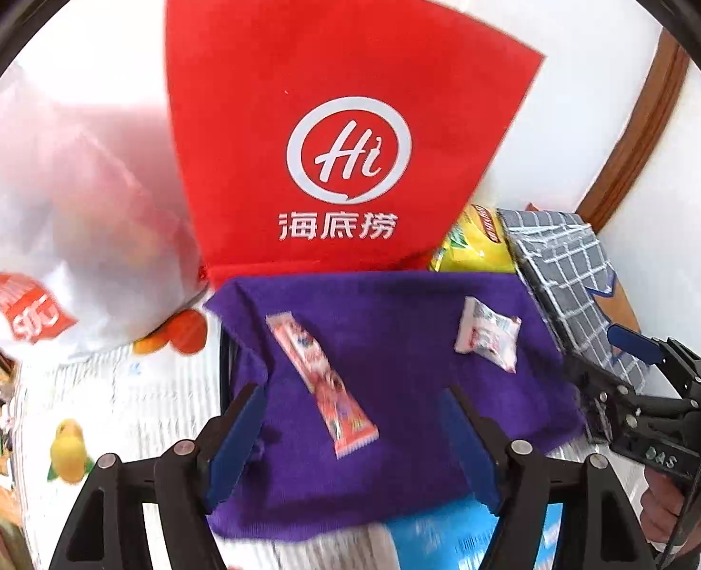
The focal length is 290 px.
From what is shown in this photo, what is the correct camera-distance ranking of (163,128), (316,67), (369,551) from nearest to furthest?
(316,67) → (369,551) → (163,128)

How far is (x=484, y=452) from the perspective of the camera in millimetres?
67

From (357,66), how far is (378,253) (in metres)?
0.166

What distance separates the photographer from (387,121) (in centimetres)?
16.5

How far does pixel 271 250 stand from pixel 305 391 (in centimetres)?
11.9

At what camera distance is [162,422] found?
18.7 cm

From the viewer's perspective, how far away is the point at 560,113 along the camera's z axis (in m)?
0.299

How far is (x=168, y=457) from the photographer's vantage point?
6.0cm

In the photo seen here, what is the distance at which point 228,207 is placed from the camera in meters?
0.190

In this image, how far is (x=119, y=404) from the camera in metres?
0.183

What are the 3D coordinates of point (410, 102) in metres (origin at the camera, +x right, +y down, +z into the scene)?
(0.037, -0.115, 0.155)

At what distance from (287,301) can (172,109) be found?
18.8 cm

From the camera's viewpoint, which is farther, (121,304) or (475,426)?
(121,304)

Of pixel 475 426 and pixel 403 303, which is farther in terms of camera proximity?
pixel 403 303

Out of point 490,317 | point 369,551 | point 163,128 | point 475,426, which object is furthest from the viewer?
point 490,317

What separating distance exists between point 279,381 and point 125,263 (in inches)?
6.17

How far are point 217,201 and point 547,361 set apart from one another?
13.60 inches

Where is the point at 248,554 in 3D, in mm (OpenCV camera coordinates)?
(-78, 196, 137)

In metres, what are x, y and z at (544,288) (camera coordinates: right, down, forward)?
(0.228, -0.001, 0.292)

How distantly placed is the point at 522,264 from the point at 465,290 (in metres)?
0.099

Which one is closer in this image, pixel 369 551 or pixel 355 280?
pixel 369 551

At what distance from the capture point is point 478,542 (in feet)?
0.394

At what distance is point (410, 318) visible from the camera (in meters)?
0.289
